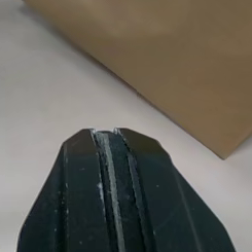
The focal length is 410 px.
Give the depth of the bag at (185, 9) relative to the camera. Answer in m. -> 0.236 meters
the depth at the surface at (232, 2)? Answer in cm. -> 22.0 centimeters
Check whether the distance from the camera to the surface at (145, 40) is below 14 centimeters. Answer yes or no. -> No
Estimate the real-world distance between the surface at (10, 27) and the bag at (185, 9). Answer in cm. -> 15.4 centimeters
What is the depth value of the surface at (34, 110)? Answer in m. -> 0.276 meters
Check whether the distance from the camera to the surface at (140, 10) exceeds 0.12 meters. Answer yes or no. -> Yes
